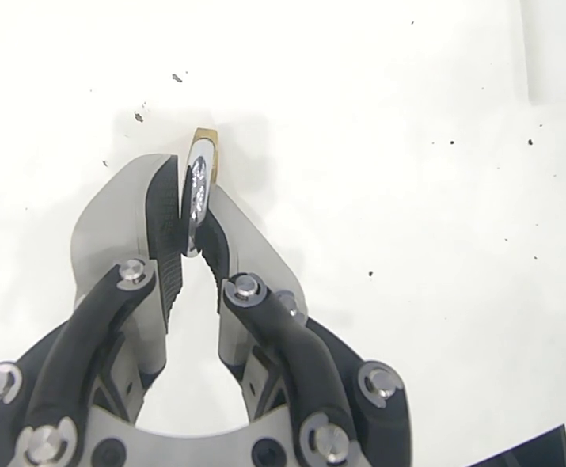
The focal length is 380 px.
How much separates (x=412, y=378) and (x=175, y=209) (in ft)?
0.56

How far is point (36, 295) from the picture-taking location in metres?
0.16

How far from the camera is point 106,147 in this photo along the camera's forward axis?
0.15 meters

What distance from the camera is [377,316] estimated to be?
0.680 ft

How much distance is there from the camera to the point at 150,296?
0.259 feet

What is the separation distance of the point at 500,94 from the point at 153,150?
15.9 centimetres

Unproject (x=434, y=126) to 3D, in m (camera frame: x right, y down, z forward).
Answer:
(0.068, -0.049, 0.184)

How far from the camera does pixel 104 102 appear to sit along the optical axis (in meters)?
0.15

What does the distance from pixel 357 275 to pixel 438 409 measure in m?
0.10

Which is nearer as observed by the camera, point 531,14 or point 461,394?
point 531,14

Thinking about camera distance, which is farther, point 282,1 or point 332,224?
point 332,224

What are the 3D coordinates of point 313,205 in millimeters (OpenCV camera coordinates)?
(14, -13, 182)

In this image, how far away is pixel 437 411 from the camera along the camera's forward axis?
0.23 m

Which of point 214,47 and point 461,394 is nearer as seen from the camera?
point 214,47

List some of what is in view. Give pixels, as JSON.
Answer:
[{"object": "padlock", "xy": [206, 148]}]

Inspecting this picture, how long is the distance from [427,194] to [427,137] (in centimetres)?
2.7

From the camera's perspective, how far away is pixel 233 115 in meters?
0.16

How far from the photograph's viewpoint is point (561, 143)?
0.660 ft
